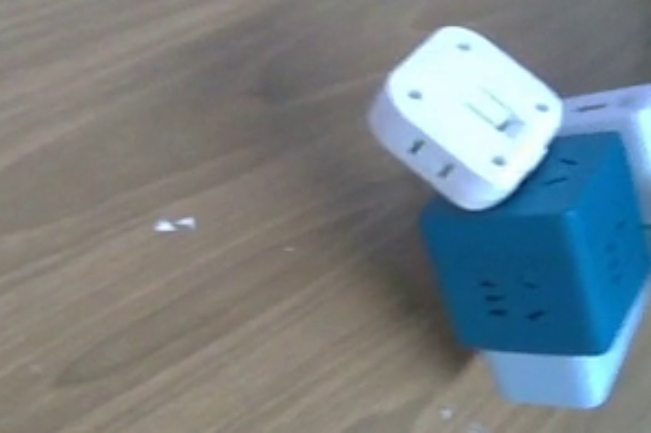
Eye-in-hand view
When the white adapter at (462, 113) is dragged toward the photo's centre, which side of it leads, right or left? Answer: left
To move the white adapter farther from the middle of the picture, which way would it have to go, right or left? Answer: right
